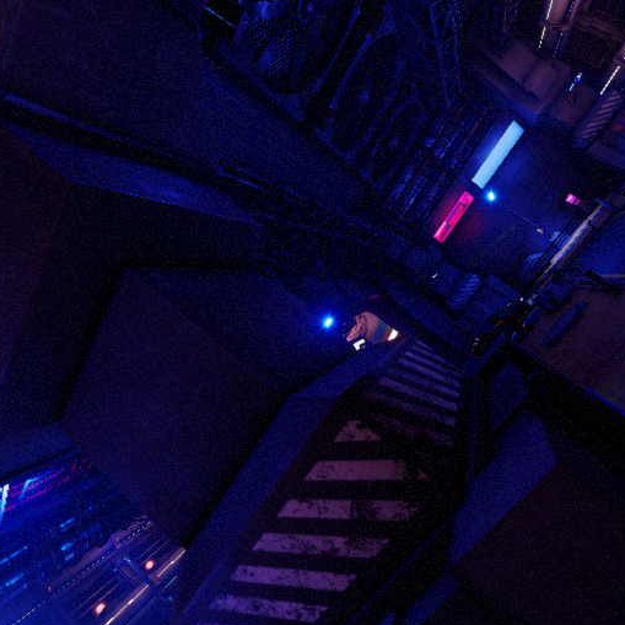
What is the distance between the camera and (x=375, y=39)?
48.4 ft

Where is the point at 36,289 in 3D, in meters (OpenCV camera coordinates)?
(-2.32, -0.18, 3.50)

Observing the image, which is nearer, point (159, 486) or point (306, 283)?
point (159, 486)

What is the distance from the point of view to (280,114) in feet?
44.8

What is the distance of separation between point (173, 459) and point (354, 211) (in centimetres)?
2533

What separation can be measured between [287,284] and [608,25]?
73.8 feet

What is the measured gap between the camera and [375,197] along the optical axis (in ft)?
91.4

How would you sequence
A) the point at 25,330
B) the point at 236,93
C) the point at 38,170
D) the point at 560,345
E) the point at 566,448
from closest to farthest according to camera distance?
the point at 566,448 → the point at 38,170 → the point at 25,330 → the point at 560,345 → the point at 236,93

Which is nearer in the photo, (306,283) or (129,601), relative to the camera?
(306,283)

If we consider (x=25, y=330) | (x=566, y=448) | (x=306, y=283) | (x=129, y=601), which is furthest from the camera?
(x=129, y=601)

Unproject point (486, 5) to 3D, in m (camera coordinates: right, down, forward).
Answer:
(8.79, -15.26, 20.01)

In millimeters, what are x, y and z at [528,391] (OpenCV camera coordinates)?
(1701, 622, 2946)

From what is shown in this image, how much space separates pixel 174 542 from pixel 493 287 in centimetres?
2596

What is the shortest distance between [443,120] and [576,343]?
2094 cm

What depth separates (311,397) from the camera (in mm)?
2735

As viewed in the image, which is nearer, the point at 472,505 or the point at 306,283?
the point at 472,505

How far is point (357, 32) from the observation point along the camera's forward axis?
46.9 ft

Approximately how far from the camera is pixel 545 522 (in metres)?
1.57

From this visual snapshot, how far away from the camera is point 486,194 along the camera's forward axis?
94.0ft

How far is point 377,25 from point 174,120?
12.9 m

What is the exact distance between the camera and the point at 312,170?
19477 millimetres

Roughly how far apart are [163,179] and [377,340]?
58.3 m

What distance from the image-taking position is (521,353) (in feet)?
14.9
